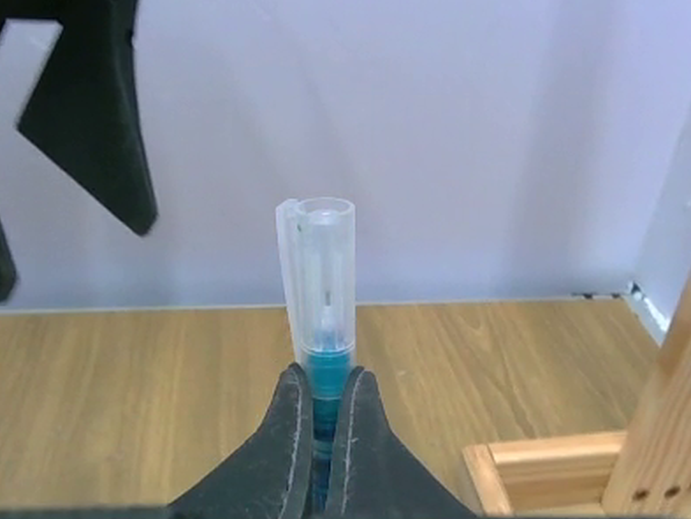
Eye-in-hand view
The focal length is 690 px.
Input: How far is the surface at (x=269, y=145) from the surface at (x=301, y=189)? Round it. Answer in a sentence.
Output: The straight-line distance between the surface at (x=269, y=145) and the surface at (x=301, y=189) is 2 inches.
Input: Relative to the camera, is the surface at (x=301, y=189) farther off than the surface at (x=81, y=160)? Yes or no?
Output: Yes.
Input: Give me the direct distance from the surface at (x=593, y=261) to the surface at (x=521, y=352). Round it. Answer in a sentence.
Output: The vector from the surface at (x=593, y=261) to the surface at (x=521, y=352) has a length of 7 inches.
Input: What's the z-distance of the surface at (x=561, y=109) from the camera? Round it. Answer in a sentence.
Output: The z-distance from the camera to the surface at (x=561, y=109) is 24 inches.
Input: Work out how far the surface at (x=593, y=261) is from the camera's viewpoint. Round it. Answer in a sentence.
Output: In this image, the depth of the surface at (x=593, y=261) is roughly 27 inches.
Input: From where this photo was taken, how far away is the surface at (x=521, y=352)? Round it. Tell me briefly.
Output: The depth of the surface at (x=521, y=352) is 23 inches.
